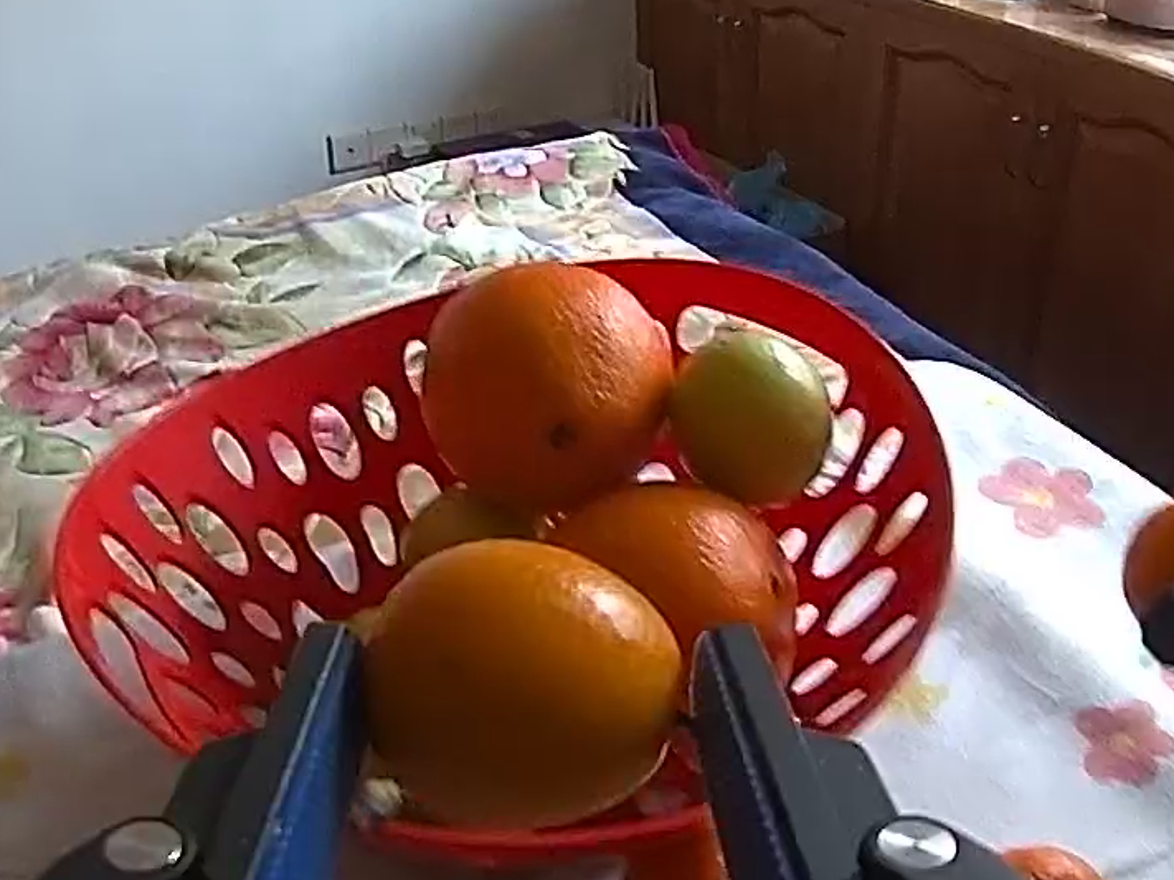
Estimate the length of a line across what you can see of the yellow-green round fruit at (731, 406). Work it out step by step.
Actual size ≈ 5.0 cm
Opposite edges: (672, 380), (829, 450)
Size in pixels = sqrt((829 - 672)^2 + (450 - 380)^2) = 172 px
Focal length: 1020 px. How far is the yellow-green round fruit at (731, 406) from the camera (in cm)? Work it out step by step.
Depth = focal length * actual size / size in pixels = 1020 * 5.0 / 172 = 29.7 cm
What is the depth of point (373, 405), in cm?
35.9
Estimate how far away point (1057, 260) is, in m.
1.371
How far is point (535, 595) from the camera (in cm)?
11.0
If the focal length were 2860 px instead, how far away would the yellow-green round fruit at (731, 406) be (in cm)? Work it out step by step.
Depth = focal length * actual size / size in pixels = 2860 * 5.0 / 172 = 83.1 cm
